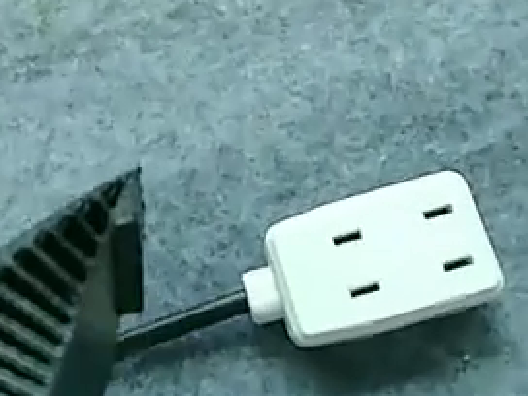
**In the real world, how long is the socket located at (x=383, y=261)? (in inches)**
2.3 inches

**I want to know how far the socket located at (x=383, y=261) is from the camera. (in inches)**
7.9 inches

**The socket located at (x=383, y=261): how wide? (in inches)**
1.2 inches

